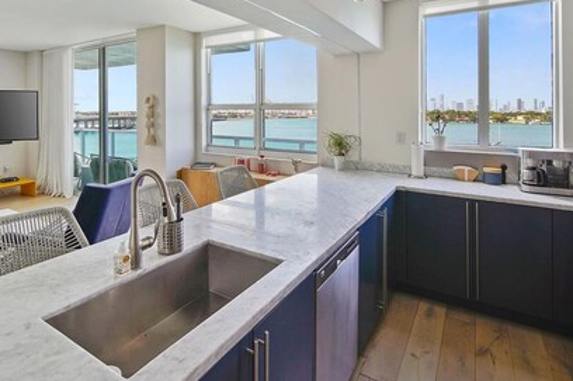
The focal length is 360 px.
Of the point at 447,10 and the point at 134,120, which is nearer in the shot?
the point at 447,10

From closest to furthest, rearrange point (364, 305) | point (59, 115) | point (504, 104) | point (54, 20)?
point (364, 305), point (504, 104), point (54, 20), point (59, 115)

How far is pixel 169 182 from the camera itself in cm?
204

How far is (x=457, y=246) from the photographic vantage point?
2.65m

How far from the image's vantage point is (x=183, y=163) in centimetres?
481

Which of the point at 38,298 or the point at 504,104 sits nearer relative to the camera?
the point at 38,298

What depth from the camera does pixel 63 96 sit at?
18.9ft

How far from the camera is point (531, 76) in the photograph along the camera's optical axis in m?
3.00

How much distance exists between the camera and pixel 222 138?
4911 mm

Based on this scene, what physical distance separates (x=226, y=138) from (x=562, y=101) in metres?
3.58

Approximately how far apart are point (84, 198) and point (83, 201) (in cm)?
3

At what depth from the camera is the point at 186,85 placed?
4731mm

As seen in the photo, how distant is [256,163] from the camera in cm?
440

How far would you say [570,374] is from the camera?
2116 mm

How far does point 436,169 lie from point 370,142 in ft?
2.11

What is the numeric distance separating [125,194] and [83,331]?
1.85 meters

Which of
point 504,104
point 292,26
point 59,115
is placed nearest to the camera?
point 292,26

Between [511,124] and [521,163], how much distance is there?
56 centimetres

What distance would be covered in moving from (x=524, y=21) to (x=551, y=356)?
2.49 metres

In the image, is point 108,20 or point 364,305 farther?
point 108,20

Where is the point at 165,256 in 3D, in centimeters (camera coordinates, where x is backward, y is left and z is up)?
(-131, 46, -24)

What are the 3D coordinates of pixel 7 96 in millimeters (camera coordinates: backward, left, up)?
(-5072, 4275, 1449)

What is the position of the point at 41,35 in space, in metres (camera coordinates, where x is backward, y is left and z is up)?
(-4.90, 3.65, 2.30)
